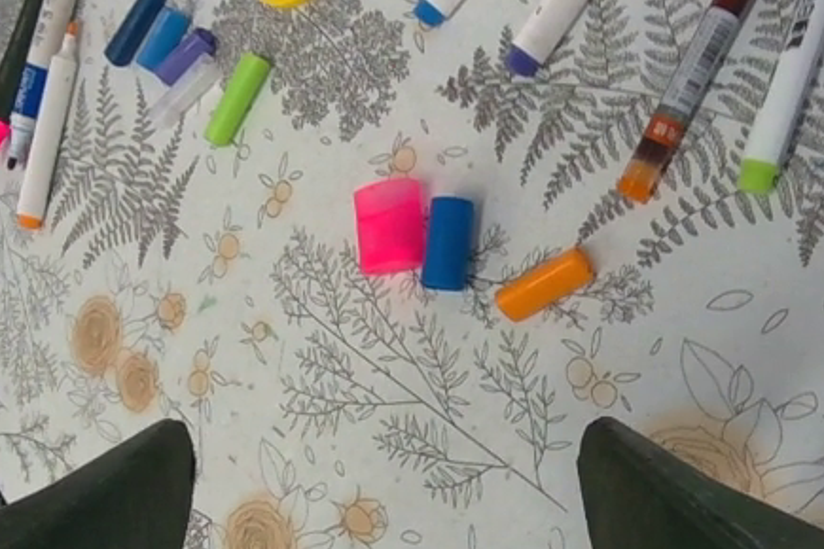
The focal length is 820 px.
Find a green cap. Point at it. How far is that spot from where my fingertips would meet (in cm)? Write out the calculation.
Where the fingertips would meet: at (384, 436), depth ≈ 14.9 cm
Green cap: at (249, 74), depth ≈ 34.6 cm
Ahead = object depth − fingertip depth = 34.6 − 14.9 = 19.7 cm
Right of the fingertips ≈ -5.8 cm
Down from the fingertips ≈ -12.8 cm
Total distance = √(ahead² + right² + down²) = √(19.7² + (-5.8)² + (-12.8)²) = 24.2 cm
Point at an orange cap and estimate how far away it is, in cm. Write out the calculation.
Location: (561, 277)
Edge pixels: (501, 309), (587, 261)
Span in the image = √((587 − 501)² + (309 − 261)²) = 98 px
Real span ≈ 3.1 cm
Depth = focal length × real span / span in the image = 820 × 3.1 / 98 = 25.9 cm
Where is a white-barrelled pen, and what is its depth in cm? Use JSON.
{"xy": [438, 8], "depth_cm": 29.2}
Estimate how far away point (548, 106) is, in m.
0.273
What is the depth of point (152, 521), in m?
0.126
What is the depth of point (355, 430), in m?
0.307
